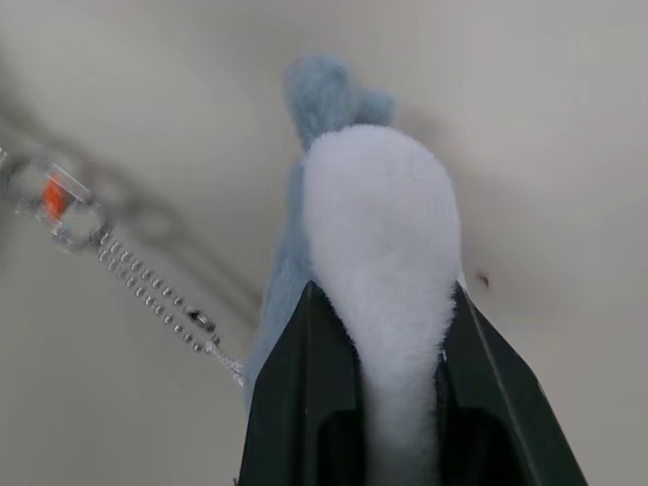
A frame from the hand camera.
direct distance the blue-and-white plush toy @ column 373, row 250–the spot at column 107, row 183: 5.0 inches
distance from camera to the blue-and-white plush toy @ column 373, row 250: 2.8 inches
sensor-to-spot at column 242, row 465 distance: 2.3 inches
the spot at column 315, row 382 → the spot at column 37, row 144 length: 5.9 inches
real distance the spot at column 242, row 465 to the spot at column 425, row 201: 1.8 inches
